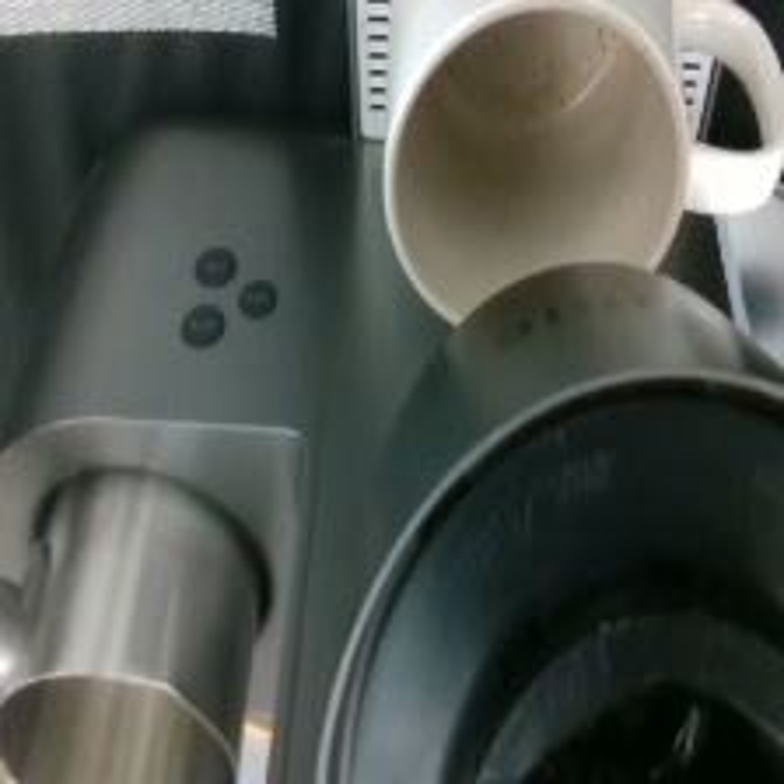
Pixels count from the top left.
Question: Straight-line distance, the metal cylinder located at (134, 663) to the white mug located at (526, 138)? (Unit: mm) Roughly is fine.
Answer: About 200 millimeters

